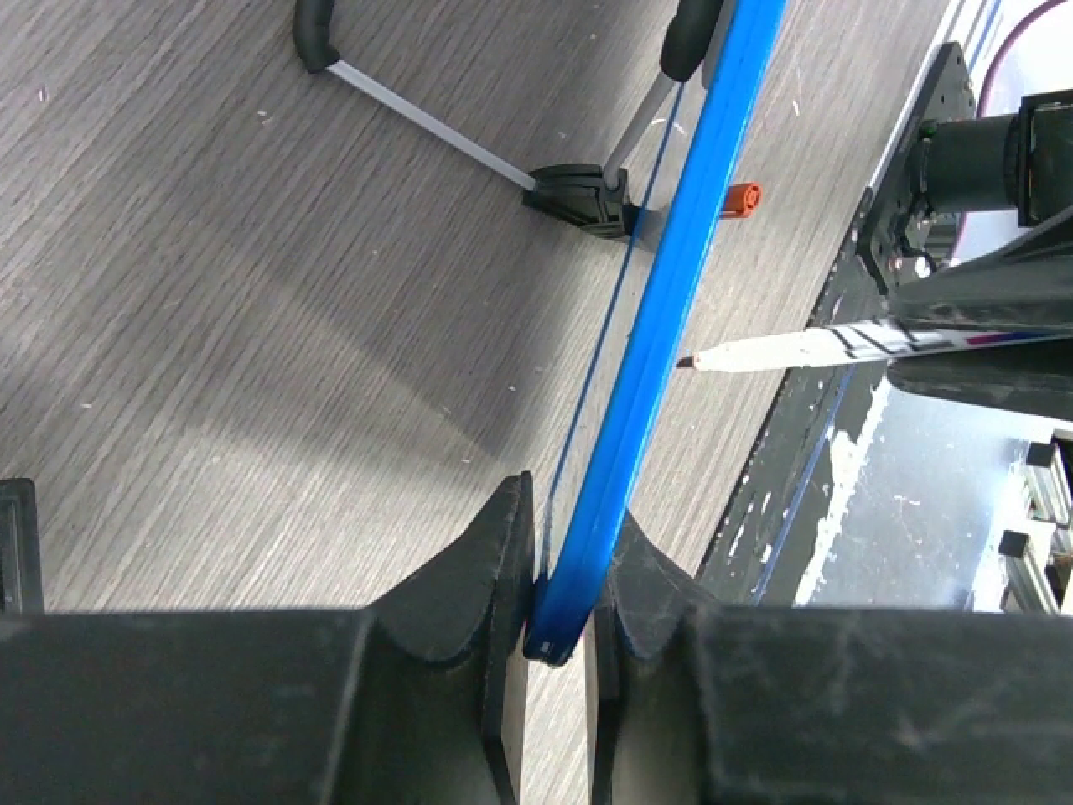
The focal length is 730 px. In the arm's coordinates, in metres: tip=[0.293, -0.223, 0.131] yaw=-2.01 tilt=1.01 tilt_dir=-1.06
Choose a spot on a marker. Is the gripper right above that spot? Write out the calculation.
Marker: pixel (877, 339)
Spot straight below the gripper: (311, 431)
Error right in the image: about 0.079 m
Error up in the image: about 0.030 m
Image right, in the arm's axes = (cos(yaw), sin(yaw)) = (cos(-2.01), sin(-2.01)) = (-0.425, -0.905)
Image up, in the arm's axes = (-sin(yaw), cos(yaw)) = (0.905, -0.425)
Move = error right * image right + error up * image up = 0.079 * (-0.425, -0.905) + 0.030 * (0.905, -0.425) = (-0.006, -0.084) m
New position = tip + move = (0.293, -0.223) + (-0.006, -0.084) = (0.287, -0.307) m
Length of the move = sqrt((-0.006)^2 + (-0.084)^2) = 0.084 m
Lined up (within 0.02 m)? 0.084 >= 0.02, so no
